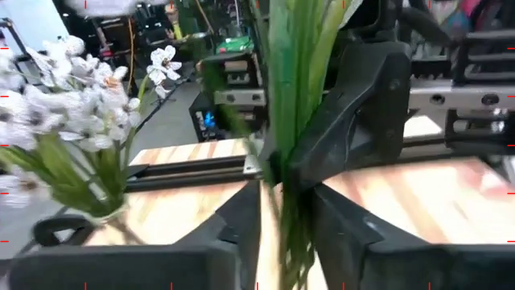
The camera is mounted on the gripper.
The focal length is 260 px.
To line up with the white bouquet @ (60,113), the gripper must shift left.
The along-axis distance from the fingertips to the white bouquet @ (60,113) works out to 3.4 inches.
